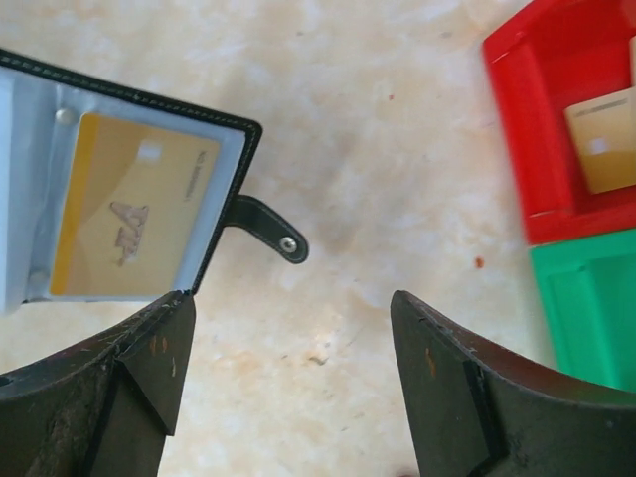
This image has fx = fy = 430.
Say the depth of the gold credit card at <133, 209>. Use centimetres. 17.3 cm
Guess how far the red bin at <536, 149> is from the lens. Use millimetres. 227 mm
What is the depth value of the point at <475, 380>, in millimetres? 83 mm
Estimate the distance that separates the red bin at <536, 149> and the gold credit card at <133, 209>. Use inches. 7.8 in
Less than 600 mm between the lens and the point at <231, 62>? yep
